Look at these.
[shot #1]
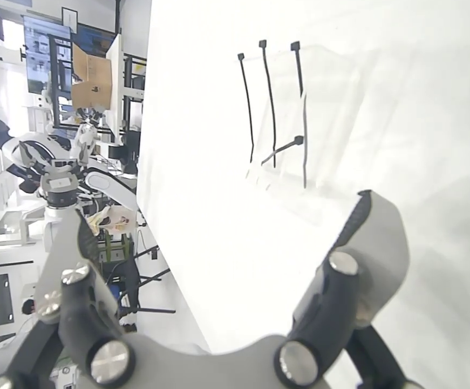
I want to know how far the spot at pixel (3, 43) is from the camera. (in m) 3.839 meters.
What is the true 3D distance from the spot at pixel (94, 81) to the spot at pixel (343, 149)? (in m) 1.803 meters.
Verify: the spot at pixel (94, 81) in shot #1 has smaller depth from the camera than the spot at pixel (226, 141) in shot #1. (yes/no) No.
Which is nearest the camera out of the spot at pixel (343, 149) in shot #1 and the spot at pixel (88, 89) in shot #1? The spot at pixel (343, 149) in shot #1.
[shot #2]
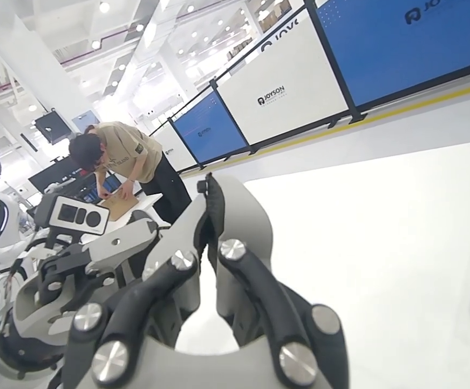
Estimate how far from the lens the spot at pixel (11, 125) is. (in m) 4.585 meters.
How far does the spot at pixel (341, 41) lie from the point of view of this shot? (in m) 2.066 meters.
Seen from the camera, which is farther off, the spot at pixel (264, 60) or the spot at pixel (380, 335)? The spot at pixel (264, 60).
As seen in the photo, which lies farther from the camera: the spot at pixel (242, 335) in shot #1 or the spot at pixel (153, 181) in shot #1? The spot at pixel (153, 181) in shot #1.
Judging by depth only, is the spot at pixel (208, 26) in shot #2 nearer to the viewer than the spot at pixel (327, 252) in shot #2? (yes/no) No.
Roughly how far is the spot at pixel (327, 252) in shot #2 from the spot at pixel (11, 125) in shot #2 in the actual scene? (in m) 6.533 meters.
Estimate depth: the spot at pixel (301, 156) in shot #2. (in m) 2.347 meters.
